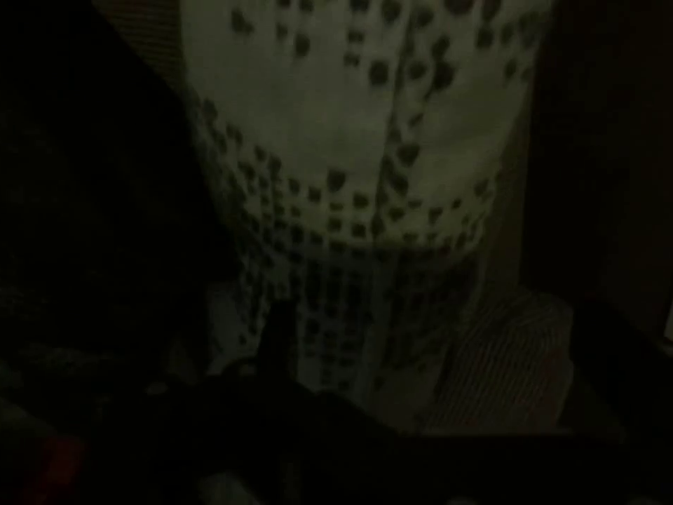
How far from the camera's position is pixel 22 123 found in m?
0.213

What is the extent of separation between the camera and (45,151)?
0.711ft

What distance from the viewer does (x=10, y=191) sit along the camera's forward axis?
21.9cm

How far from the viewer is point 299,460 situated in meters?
0.093

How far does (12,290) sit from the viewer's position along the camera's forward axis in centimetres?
24.8

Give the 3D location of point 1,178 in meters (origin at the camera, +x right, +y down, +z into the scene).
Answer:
(-0.140, -0.031, 0.216)

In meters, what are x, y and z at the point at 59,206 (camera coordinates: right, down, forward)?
(-0.120, -0.020, 0.225)

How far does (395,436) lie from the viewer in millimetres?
87

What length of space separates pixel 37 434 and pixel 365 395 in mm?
643

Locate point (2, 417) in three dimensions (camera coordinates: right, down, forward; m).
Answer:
(-0.410, 0.203, 0.633)

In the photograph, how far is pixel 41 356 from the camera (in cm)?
34.2

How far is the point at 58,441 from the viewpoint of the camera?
0.679 meters

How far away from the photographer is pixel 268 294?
18.3cm
